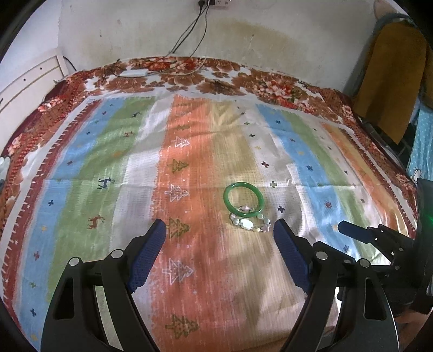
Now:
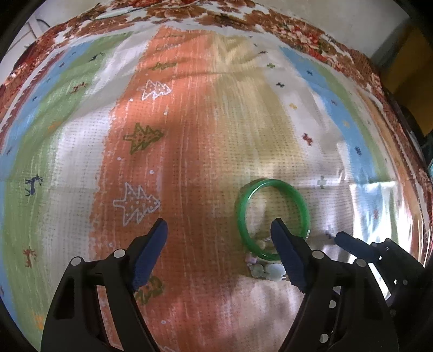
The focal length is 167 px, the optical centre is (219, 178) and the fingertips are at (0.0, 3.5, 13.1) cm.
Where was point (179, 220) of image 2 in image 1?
[198, 199]
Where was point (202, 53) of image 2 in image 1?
[204, 118]
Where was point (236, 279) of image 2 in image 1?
[225, 225]
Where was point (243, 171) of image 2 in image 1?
[227, 179]
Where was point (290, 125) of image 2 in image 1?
[254, 158]
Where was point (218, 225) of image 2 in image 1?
[216, 202]
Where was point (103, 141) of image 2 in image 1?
[156, 165]
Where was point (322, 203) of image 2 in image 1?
[274, 194]
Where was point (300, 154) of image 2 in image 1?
[258, 171]
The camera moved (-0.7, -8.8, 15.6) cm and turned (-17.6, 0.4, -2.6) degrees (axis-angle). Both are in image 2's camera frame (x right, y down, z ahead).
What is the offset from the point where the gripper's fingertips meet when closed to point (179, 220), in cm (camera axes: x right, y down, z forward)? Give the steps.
In image 1: (198, 199)
Lens distortion: small
Corrected for the turn = (198, 199) rotated by (17.6, -0.4, 2.6) degrees = (197, 146)
Parallax in y = 146 - 220 = -74 px
Pixels from centre = 146 - 178 = -32 px
Depth = (focal length · move down - pixels from centre · move ahead) / parallax = (167 · (-8.8) - (-32) · 15.6) / (-74) = (-1469.6 - (-499.2)) / (-74) = -970.4 / (-74) = 13.1 cm
Right of the camera ≈ -3.3 cm
Down from the camera ≈ 3.4 cm
From the fingertips = (right, down, depth) - fingertips = (-3.3, 3.4, 13.1) - (0.0, 3.5, 13.1) = (-3.3, -0.1, 0.0) cm
Between the fingers? maybe
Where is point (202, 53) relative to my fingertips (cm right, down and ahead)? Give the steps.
In image 1: (204, 118)
Lens distortion: too large to triangulate
Estimated depth ≈ 22.6 cm
Right of the camera ≈ -2.9 cm
Down from the camera ≈ -21.5 cm
From the fingertips = (right, down, depth) - fingertips = (-2.9, -21.5, 22.6) - (0.0, 3.5, 13.1) = (-2.9, -25.0, 9.5) cm
Between the fingers? no
